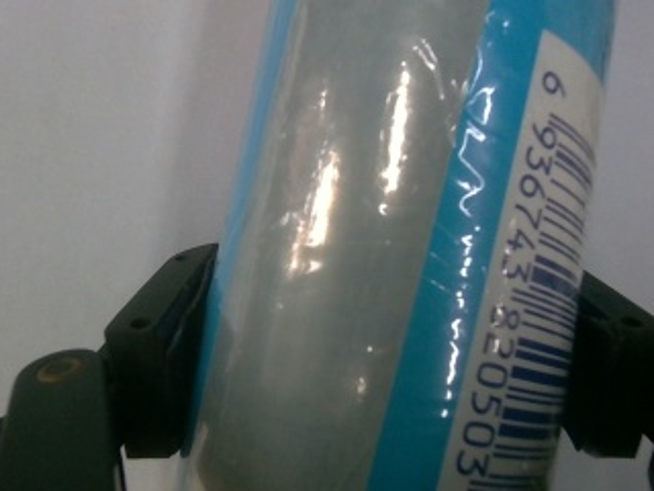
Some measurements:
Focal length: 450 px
Find out if the spot at (68,160) is farther than 8 inches from the camera
Write 1 for yes and 0 for no. 0
Along the viewing direction, how far away is the spot at (348,363)? Reply in plain English. The spot at (348,363) lies at roughly 2.4 inches from the camera.
Please report the distance between the lens and the spot at (487,295). Reply in plain English. Looking through the camera, the spot at (487,295) is about 2.4 inches away.
